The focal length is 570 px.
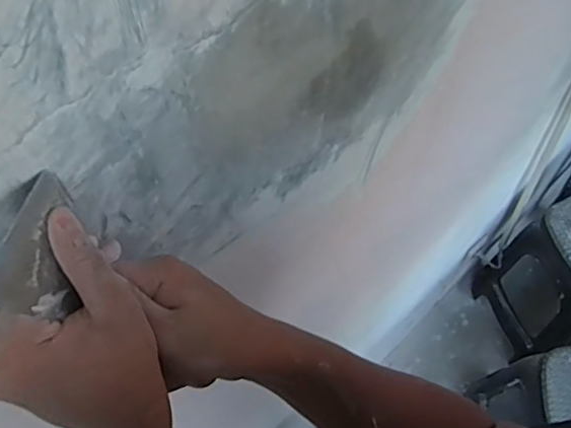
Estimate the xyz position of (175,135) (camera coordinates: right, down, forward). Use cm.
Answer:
(-6.6, -4.8, 35.6)

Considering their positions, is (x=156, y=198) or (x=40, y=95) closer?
(x=40, y=95)

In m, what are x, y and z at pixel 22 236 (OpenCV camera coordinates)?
(-0.125, 0.011, 0.286)

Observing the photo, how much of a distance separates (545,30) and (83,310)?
0.821 metres

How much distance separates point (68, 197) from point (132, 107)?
6.2 cm

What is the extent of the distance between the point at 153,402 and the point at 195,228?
0.155m

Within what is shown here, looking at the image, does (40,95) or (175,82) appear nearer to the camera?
(40,95)

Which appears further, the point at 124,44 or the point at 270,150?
the point at 270,150

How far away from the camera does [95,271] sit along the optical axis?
302mm

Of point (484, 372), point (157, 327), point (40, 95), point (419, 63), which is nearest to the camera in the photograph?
point (40, 95)

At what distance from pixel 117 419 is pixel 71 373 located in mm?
39

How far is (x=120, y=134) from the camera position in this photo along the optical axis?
32.6 cm

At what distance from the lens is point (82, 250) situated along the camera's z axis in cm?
30.1

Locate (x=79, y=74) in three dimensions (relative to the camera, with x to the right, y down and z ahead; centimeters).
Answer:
(-9.7, -6.6, 28.2)

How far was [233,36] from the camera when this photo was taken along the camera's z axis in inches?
13.25

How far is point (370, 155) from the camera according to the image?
58.8 centimetres

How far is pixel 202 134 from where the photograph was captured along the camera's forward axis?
37.3cm

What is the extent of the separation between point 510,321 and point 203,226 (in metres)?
1.408

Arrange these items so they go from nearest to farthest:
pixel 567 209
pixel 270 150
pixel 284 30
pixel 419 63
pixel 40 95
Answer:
pixel 40 95 < pixel 284 30 < pixel 270 150 < pixel 419 63 < pixel 567 209

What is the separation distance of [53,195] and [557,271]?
1318 mm

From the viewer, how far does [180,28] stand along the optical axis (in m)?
0.306

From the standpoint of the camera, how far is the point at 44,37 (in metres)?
0.257

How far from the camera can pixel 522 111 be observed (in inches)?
39.58
